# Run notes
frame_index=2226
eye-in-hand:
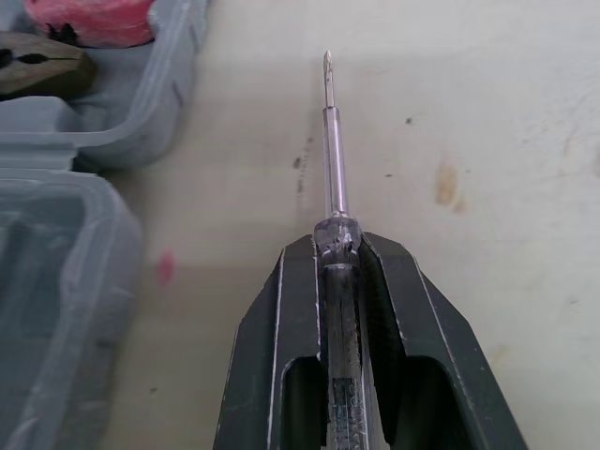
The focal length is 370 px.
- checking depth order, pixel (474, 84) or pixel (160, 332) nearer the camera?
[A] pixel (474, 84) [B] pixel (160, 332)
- B
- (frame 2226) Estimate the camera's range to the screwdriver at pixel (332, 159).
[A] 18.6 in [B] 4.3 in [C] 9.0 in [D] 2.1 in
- B
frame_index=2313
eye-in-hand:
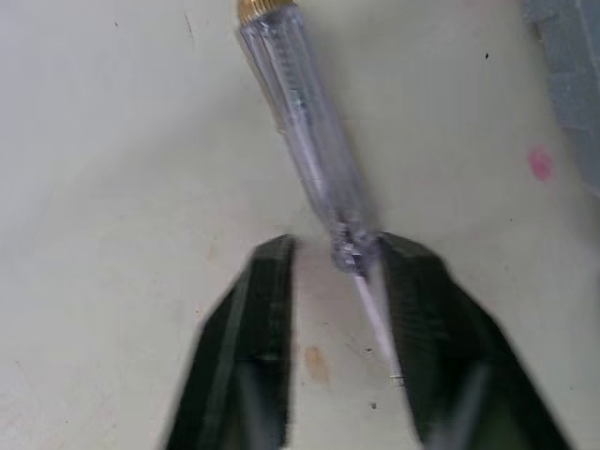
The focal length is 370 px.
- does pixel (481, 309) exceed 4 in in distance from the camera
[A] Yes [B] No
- B
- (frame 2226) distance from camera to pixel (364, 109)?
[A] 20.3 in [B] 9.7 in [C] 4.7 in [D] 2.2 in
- C
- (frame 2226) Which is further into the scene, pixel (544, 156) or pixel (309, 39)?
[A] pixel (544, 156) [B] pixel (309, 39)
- B
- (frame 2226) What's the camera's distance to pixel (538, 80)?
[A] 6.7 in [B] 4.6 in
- B
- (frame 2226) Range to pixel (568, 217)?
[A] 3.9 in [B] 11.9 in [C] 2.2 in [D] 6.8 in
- A
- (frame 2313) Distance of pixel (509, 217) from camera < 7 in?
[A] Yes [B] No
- A
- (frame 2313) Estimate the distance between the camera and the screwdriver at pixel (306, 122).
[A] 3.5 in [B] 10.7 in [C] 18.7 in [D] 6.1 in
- A
